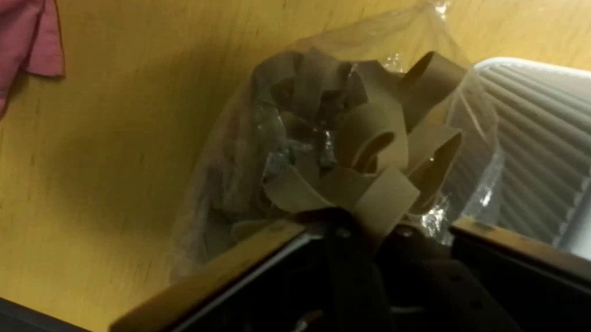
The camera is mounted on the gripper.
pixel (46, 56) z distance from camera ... 32.3 cm
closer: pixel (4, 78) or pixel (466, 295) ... pixel (466, 295)
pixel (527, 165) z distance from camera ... 18.6 cm
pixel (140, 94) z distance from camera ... 33.1 cm
